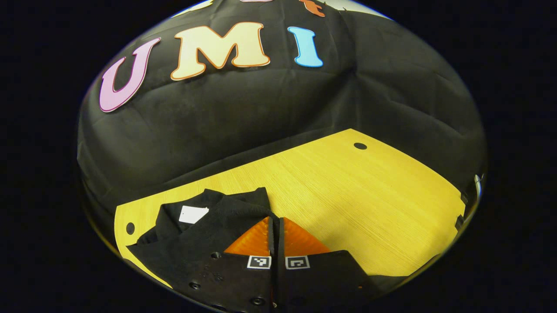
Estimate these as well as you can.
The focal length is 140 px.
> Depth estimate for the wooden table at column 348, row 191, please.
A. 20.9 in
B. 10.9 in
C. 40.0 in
B.
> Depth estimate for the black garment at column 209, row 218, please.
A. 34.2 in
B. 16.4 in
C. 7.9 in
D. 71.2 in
C.
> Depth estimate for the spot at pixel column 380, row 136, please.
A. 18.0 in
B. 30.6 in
B.
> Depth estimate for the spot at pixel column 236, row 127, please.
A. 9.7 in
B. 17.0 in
B.
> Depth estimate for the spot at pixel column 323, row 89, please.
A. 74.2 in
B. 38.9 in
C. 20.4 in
C.
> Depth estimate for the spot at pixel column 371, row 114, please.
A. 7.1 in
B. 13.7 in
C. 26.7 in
C.
